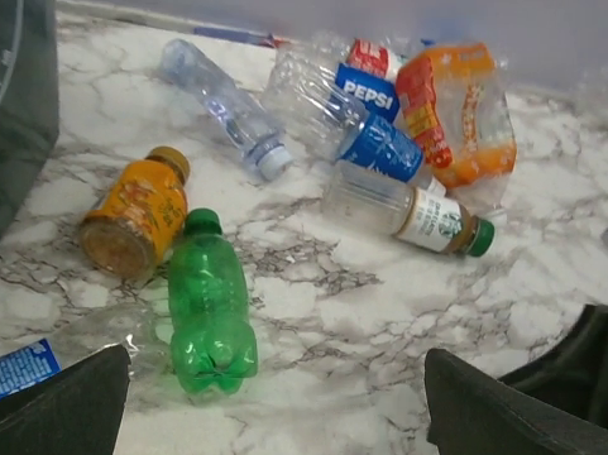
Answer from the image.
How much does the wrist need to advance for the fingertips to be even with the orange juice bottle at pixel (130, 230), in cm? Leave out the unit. 18.1
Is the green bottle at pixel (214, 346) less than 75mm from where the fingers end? no
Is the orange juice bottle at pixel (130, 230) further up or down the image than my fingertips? up
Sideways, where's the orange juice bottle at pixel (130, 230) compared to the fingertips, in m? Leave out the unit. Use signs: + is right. -0.112
